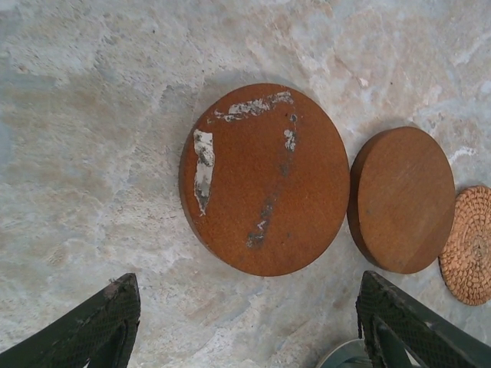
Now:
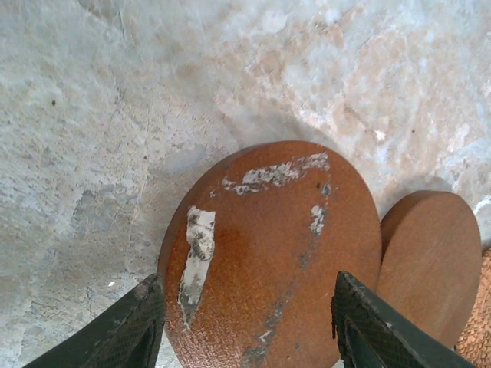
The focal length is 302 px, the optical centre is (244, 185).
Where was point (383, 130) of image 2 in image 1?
[366, 79]
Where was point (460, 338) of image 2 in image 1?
[444, 260]
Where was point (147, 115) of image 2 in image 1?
[204, 45]
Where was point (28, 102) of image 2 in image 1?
[140, 29]
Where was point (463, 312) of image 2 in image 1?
[442, 233]
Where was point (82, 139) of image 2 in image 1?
[167, 54]
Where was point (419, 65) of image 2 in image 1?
[393, 35]
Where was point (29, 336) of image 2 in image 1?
[133, 168]
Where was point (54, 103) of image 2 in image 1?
[153, 31]
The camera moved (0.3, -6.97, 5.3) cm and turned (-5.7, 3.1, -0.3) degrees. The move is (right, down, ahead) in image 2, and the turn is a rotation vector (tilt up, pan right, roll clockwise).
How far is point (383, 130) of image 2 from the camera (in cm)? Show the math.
Match in image 1: (366, 79)
Lens distortion: small
Corrected for the turn = (366, 79) rotated by (5.7, -3.1, 0.3) degrees = (353, 47)
Parallax in y = 47 − 130 = -83 px
Pixels from centre = 47 − 185 = -138 px
Depth = (focal length × move down − pixels from centre × move ahead) ÷ parallax = (302 × (-6.97) − (-138) × 5.3) ÷ (-83) = (-2104.94 − (-731.4)) ÷ (-83) = -1373.54 ÷ (-83) = 16.5 cm
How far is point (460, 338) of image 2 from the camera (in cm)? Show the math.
Match in image 1: (444, 260)
Lens distortion: small
Corrected for the turn = (444, 260) rotated by (5.7, -3.1, 0.3) degrees = (417, 228)
Parallax in y = 228 − 338 = -110 px
Pixels from centre = 228 − 185 = 43 px
Depth = (focal length × move down − pixels from centre × move ahead) ÷ parallax = (302 × (-6.97) − 43 × 5.3) ÷ (-110) = (-2104.94 − 227.9) ÷ (-110) = -2332.84 ÷ (-110) = 21.2 cm
